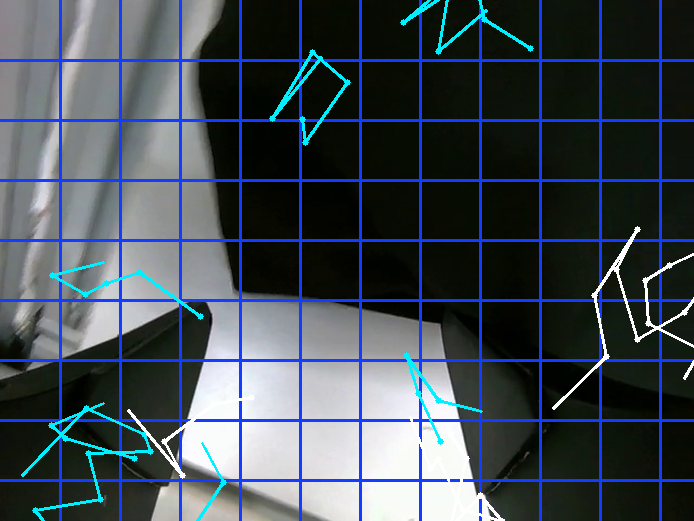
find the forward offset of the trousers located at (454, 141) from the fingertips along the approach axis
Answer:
0.014 m
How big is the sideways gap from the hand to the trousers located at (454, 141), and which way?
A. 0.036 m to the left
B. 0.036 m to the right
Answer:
B
